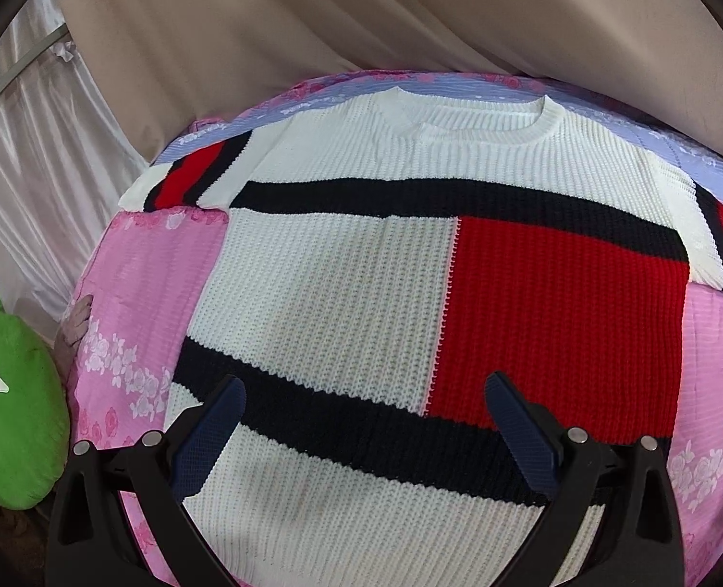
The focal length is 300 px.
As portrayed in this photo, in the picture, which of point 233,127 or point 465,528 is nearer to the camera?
point 465,528

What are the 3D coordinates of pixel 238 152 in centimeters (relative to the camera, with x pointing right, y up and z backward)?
(-18.6, 21.2, -38.3)

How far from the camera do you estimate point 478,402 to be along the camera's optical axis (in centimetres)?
17.5

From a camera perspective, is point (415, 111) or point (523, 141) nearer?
point (523, 141)

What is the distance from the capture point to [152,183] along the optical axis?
0.447 m

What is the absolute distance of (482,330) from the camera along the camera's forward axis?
195mm

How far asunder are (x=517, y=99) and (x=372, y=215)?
29.6 centimetres

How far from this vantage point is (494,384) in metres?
0.103

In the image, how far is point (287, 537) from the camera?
156mm

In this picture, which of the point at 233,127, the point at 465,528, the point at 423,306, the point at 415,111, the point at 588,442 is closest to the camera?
the point at 588,442

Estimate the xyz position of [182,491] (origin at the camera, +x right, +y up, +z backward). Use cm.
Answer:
(-5.0, -5.6, -5.7)

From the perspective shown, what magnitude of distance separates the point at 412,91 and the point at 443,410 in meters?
0.424

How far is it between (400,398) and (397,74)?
0.512 meters

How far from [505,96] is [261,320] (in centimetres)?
42.8

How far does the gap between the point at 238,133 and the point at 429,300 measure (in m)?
0.436

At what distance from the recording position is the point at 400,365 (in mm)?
199

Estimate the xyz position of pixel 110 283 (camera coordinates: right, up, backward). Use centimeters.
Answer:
(-41.1, 1.5, -35.4)

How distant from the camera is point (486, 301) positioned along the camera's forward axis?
0.204 meters

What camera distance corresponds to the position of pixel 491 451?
15.8 centimetres

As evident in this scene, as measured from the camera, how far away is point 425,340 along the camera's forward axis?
7.96 inches

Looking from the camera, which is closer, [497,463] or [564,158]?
[497,463]

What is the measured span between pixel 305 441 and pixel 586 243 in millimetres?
279

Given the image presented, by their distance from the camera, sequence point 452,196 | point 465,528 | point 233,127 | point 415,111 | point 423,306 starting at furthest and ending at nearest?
1. point 233,127
2. point 415,111
3. point 452,196
4. point 423,306
5. point 465,528
